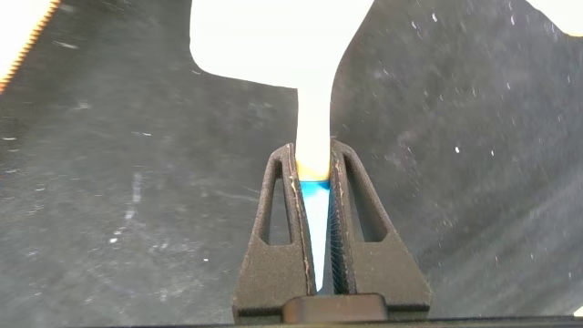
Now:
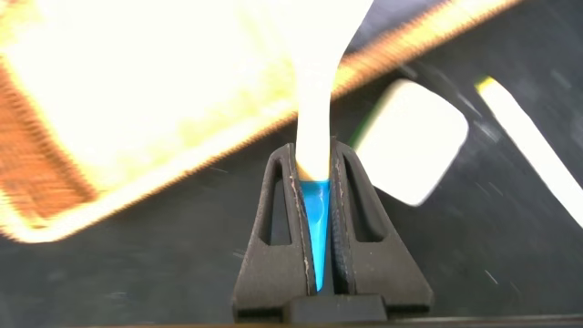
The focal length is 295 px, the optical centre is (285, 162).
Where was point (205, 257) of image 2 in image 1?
[67, 258]
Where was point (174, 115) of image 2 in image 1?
out of view
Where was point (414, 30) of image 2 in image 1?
out of view
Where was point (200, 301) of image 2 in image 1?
[97, 307]
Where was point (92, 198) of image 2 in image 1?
out of view
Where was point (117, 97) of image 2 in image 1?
out of view
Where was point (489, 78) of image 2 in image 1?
out of view
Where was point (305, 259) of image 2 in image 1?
on the gripper
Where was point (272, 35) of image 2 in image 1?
out of view
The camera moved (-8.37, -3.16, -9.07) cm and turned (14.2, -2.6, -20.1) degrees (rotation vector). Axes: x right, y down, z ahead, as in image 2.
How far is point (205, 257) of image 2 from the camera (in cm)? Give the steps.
Same point in image 1: (67, 258)
Lens distortion: small
With the camera's turn undone = (67, 258) rotated by (-14.2, 2.6, 20.1) degrees = (37, 253)
Parallax in x = 37 - 205 = -168 px
Pixels from centre = 37 - 285 = -248 px
Depth = (focal length · move right - pixels from centre · move ahead) / parallax = (295 · (-8.37) - (-248) · (-9.07)) / (-168) = (-2469.15 - 2249.36) / (-168) = -4718.51 / (-168) = 28.1 cm
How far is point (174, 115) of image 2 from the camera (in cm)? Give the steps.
Same point in image 1: out of view, so can't triangulate
Depth by eye ≈ 25.2 cm
